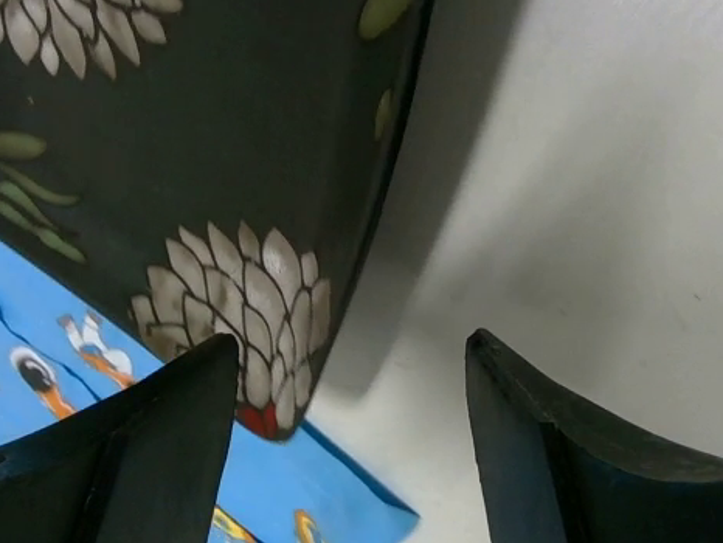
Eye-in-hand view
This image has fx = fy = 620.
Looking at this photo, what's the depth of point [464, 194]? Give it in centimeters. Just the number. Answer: 14.6
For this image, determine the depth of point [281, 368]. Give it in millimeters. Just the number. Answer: 189
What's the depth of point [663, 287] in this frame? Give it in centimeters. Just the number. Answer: 13.1
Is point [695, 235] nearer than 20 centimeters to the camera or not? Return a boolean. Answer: true
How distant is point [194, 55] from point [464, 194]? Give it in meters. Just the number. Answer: 0.081
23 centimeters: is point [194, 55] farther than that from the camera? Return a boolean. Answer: false
